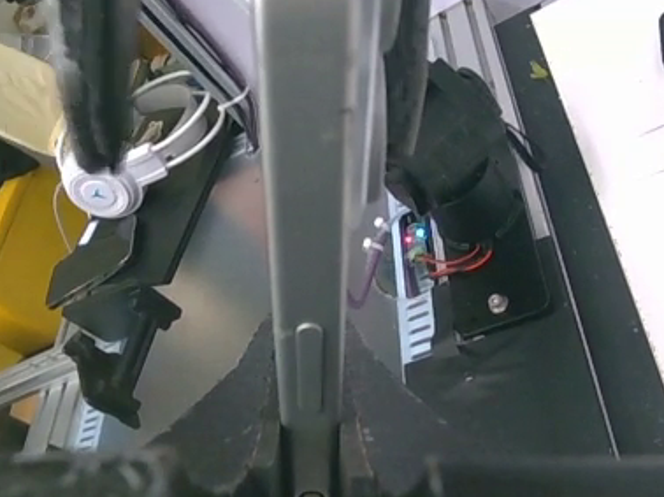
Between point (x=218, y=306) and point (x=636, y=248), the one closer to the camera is point (x=636, y=248).
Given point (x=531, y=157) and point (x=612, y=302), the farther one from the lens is point (x=531, y=157).
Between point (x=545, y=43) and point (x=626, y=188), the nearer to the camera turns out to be point (x=626, y=188).
